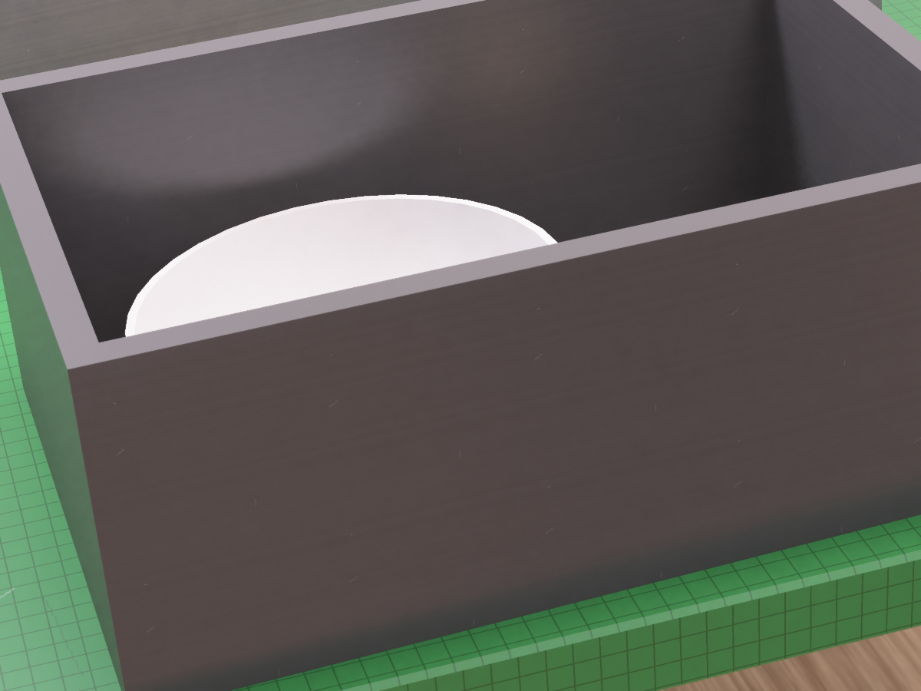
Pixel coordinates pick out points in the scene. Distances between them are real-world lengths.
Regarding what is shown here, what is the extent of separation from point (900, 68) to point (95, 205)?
279mm

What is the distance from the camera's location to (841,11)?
81.9 centimetres

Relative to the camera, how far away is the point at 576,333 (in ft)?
2.27

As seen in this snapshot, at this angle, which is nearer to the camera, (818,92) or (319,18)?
(818,92)

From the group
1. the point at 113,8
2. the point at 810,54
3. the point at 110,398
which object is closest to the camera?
the point at 110,398

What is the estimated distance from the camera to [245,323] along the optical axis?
66.1cm

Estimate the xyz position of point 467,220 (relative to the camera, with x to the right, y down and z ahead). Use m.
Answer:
(0.003, -0.043, 0.833)

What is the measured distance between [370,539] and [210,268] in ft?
0.53

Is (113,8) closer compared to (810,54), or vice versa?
(810,54)

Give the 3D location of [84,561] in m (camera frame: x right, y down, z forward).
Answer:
(-0.118, 0.068, 0.752)

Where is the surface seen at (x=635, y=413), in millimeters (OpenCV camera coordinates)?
(52, 20, 713)

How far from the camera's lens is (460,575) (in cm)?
72.1

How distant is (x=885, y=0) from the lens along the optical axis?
1.12m

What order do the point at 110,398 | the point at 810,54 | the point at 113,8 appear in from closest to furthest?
the point at 110,398
the point at 810,54
the point at 113,8

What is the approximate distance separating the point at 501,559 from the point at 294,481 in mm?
75

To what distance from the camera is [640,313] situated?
696mm

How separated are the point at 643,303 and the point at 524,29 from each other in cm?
19.2

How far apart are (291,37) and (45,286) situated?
0.18 metres

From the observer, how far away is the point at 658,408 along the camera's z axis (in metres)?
0.71

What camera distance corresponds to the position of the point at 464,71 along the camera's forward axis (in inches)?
33.71

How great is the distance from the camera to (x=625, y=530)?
73.3cm

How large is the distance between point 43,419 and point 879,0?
46.8 cm
